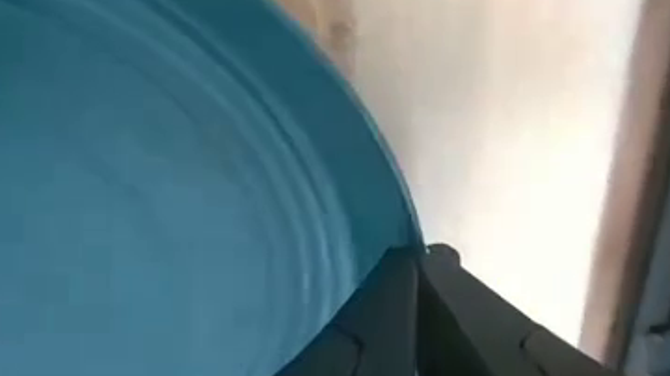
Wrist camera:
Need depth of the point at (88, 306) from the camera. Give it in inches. 5.1 in, roughly.
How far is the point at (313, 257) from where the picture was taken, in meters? Roughly 0.123 m from the viewpoint.
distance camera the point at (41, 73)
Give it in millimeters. It's 106 mm away.
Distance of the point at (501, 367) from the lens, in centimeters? Looks like 6.4 cm.
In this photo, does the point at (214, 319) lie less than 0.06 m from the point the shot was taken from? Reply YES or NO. NO
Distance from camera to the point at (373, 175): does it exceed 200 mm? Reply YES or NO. NO
